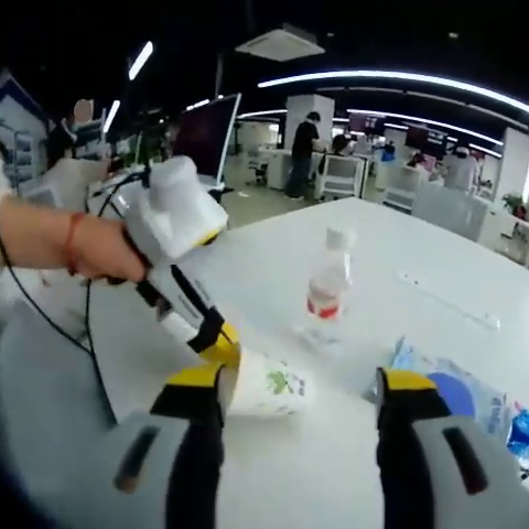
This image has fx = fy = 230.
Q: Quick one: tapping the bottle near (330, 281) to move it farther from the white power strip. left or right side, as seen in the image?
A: right
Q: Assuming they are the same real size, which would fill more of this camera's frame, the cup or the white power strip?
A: the cup
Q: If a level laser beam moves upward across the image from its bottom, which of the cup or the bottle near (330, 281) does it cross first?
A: the cup
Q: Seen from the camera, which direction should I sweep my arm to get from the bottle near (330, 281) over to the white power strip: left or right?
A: right
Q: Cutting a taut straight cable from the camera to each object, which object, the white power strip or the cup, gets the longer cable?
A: the white power strip
